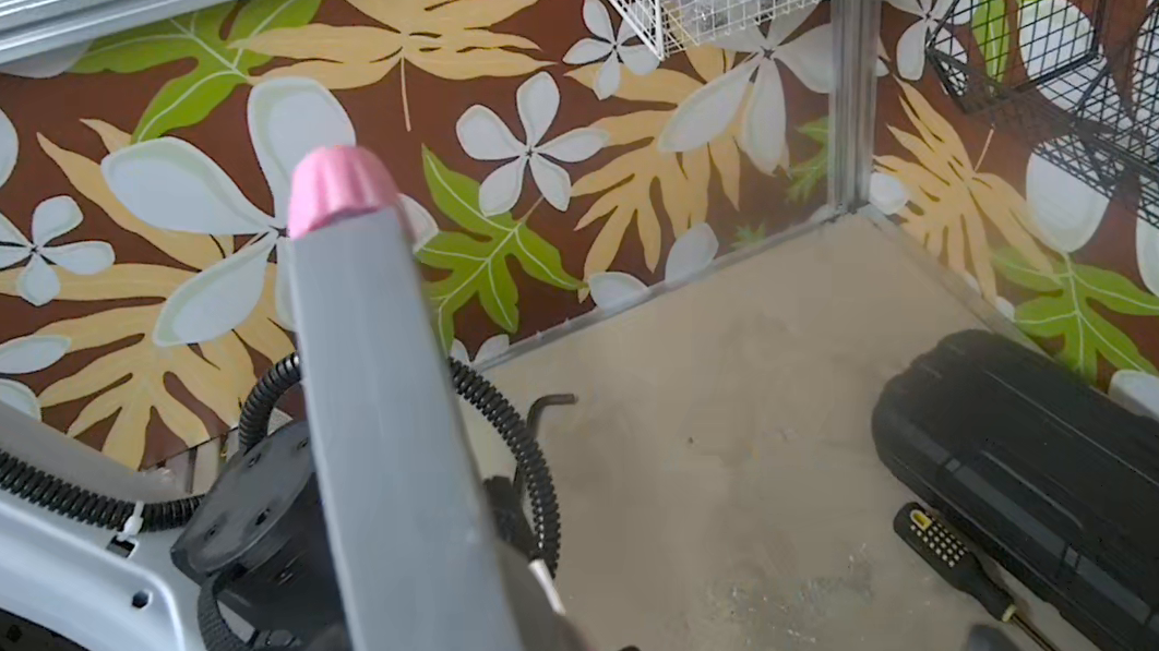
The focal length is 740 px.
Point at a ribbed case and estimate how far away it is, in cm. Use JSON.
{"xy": [1074, 495], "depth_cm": 50.0}
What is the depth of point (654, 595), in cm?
56.2
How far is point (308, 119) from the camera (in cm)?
62.1
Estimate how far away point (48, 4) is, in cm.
48.8
